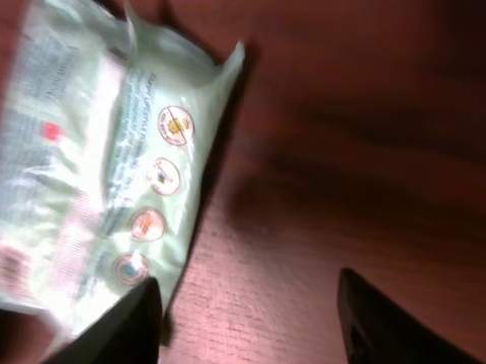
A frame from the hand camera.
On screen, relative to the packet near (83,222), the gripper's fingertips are lower.
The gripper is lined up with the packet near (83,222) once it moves 56 millimetres left and 9 millimetres up.
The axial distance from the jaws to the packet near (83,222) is 27 millimetres.
